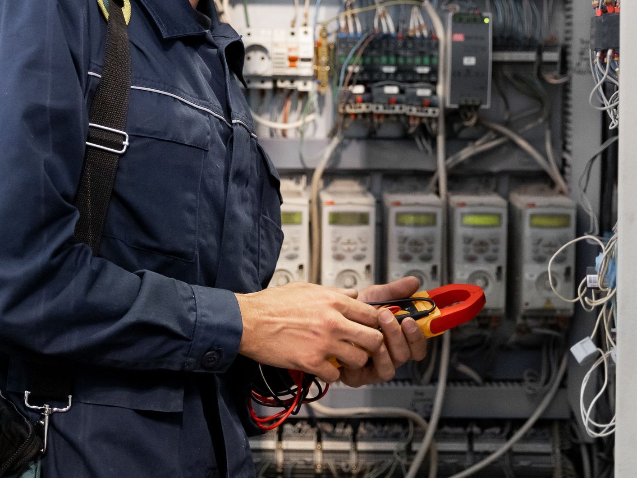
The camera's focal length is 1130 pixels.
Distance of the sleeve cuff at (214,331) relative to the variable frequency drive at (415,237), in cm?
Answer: ~102.2 centimetres
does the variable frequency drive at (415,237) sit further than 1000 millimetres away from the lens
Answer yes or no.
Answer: yes
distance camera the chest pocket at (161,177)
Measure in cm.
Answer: ~112.8 centimetres
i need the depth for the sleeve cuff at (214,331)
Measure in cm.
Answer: ~109.8 centimetres
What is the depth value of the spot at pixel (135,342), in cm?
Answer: ~108.0 centimetres
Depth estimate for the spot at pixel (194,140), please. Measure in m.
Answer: ~1.151 metres
